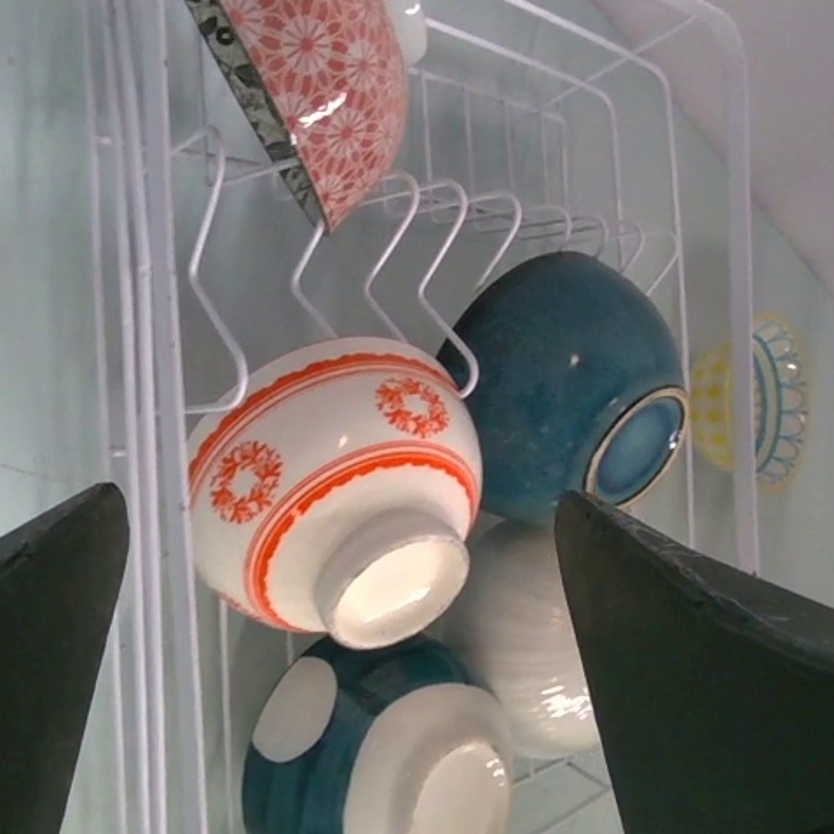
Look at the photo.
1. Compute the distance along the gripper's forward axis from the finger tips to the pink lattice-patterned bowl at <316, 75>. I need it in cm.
~11.1 centimeters.
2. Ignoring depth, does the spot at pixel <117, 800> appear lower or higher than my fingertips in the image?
Lower.
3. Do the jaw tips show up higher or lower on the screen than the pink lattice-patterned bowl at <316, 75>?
Lower.
